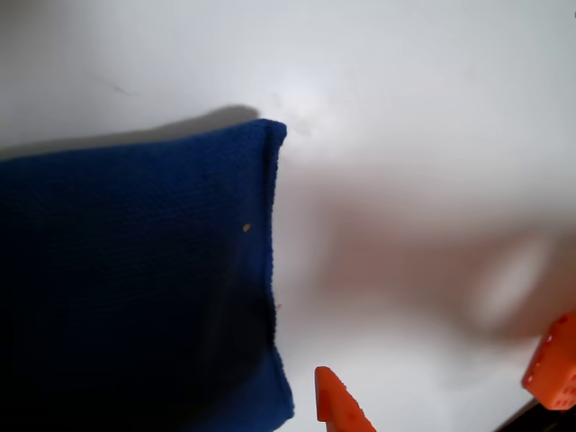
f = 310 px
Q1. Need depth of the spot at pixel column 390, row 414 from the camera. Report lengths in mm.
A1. 164 millimetres

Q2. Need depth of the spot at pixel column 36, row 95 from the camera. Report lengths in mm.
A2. 80 millimetres

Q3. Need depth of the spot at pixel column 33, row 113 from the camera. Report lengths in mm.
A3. 82 millimetres

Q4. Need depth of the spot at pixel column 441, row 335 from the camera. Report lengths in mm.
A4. 151 millimetres

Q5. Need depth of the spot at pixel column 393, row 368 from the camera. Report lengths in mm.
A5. 152 millimetres

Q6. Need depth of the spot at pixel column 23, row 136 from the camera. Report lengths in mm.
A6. 83 millimetres

